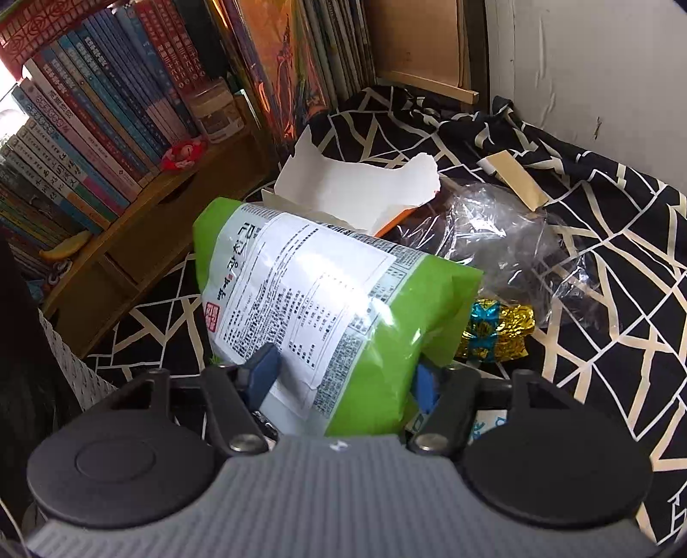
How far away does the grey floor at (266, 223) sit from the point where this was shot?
no grey floor visible
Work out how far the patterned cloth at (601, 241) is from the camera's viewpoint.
233 mm
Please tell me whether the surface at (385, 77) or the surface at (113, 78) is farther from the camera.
the surface at (385, 77)
